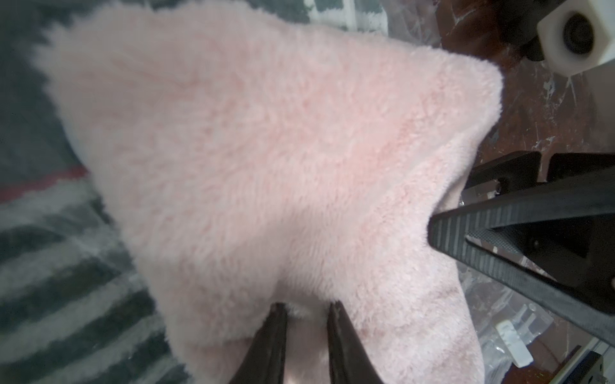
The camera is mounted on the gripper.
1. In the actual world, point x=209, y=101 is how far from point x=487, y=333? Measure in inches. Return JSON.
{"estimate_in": 11.7}
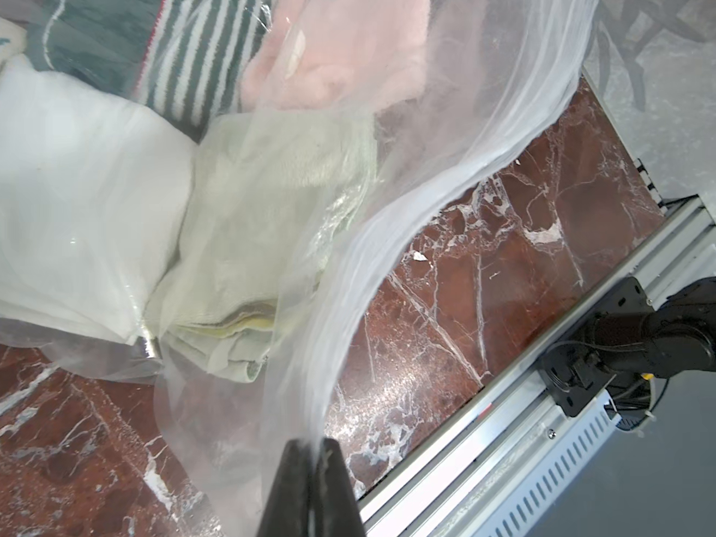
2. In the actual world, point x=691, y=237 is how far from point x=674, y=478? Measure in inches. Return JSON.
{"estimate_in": 12.7}
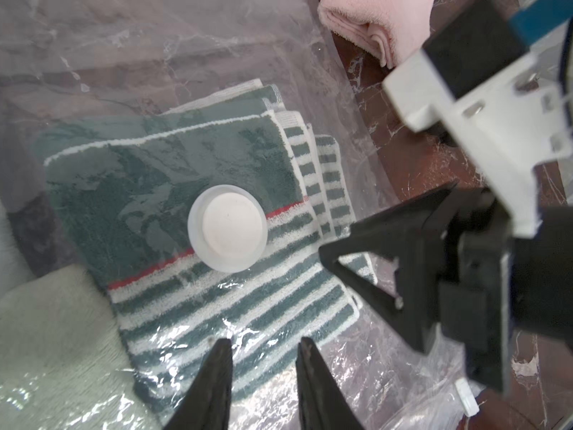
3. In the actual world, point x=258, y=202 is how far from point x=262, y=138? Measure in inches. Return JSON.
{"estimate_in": 1.8}
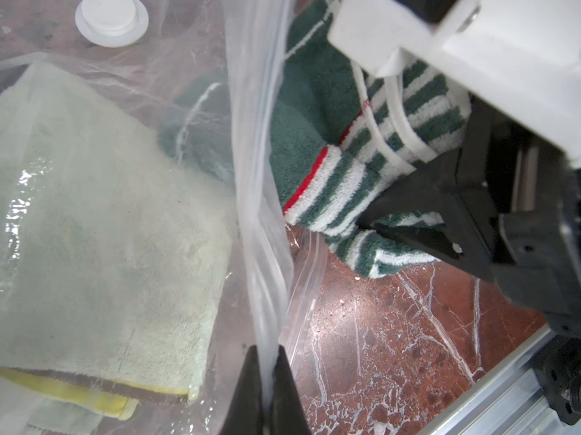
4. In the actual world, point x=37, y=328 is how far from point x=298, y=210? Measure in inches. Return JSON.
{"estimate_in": 6.4}
